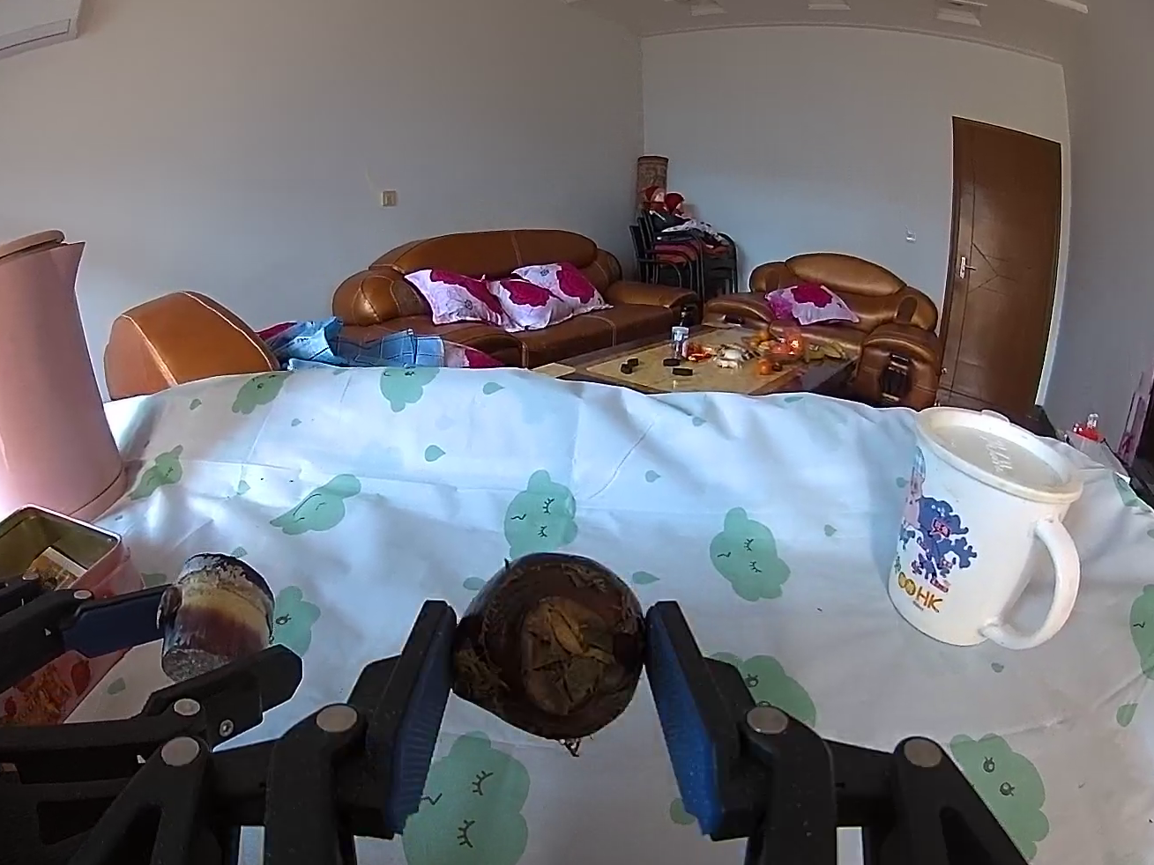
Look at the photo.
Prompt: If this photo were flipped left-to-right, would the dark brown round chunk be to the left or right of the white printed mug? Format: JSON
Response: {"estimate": "right"}

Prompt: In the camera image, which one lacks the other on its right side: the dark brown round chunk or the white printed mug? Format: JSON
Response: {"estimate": "the white printed mug"}

